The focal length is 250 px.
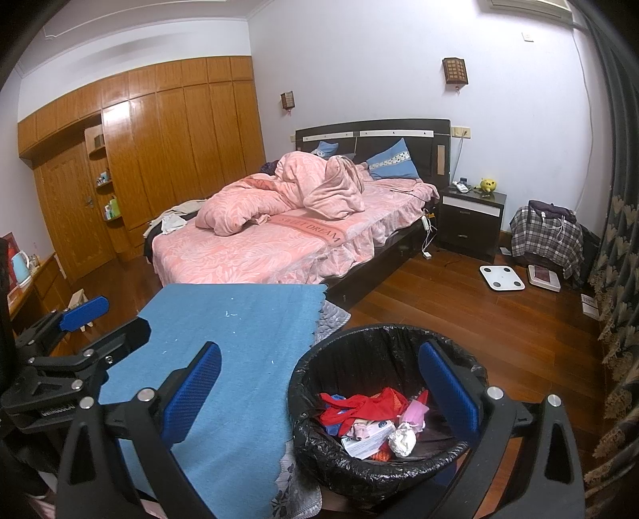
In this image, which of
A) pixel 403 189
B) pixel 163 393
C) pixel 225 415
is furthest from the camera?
pixel 403 189

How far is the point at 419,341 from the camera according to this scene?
0.473m

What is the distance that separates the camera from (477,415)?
0.062m

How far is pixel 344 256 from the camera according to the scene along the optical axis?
1.173 metres

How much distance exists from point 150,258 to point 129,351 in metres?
2.151

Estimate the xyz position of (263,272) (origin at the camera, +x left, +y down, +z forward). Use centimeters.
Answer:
(21.0, 0.2, 90.4)

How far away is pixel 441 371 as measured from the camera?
91 millimetres

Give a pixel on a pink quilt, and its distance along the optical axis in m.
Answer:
(246,205), 1.237 m

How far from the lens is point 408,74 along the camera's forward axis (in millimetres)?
1549

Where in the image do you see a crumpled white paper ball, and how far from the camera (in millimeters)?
(401, 437), 343 millimeters

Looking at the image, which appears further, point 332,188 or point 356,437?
point 332,188

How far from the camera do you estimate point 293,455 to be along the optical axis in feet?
0.950

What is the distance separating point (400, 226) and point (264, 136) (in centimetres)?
296.0

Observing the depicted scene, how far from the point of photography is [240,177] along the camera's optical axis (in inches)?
133.53

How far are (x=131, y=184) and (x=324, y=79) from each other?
8.692 ft

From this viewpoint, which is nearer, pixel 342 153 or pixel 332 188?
pixel 332 188

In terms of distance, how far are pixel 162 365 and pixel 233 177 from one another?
3415 mm

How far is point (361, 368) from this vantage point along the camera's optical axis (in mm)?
487

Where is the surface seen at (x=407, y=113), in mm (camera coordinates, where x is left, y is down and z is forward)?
(-800, -1446, 1780)

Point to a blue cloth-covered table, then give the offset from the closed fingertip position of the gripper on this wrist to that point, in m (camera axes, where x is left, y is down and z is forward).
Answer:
(248, 331), offset (0.167, 0.101, 0.412)

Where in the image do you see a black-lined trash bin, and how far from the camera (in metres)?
(304, 371), 0.403 metres
